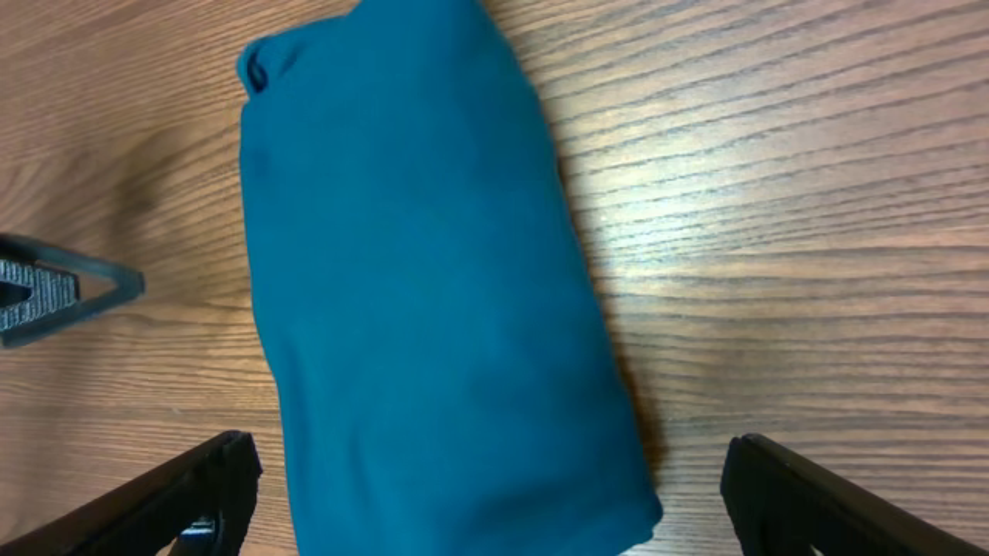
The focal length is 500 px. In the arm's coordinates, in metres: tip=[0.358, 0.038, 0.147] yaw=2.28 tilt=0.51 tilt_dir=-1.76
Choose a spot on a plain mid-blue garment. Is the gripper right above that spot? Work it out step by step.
Plain mid-blue garment: at (465, 448)
Spot straight below the gripper: (584, 351)
Offset right in the image ≈ -0.044 m
Offset up in the image ≈ -0.039 m
Image right, in the arm's axes = (cos(yaw), sin(yaw)) = (cos(2.28), sin(2.28)) = (-0.651, 0.759)
Image up, in the arm's axes = (-sin(yaw), cos(yaw)) = (-0.759, -0.651)
Move = offset right * image right + offset up * image up = -0.044 * (-0.651, 0.759) + (-0.039) * (-0.759, -0.651) = (0.058, -0.008) m
Goal = tip + move = (0.358, 0.038) + (0.058, -0.008) = (0.416, 0.030) m
Length of the move = sqrt(0.058^2 + (-0.008)^2) = 0.059 m
Lined up (within 0.02 m)? 0.059 >= 0.02, so no
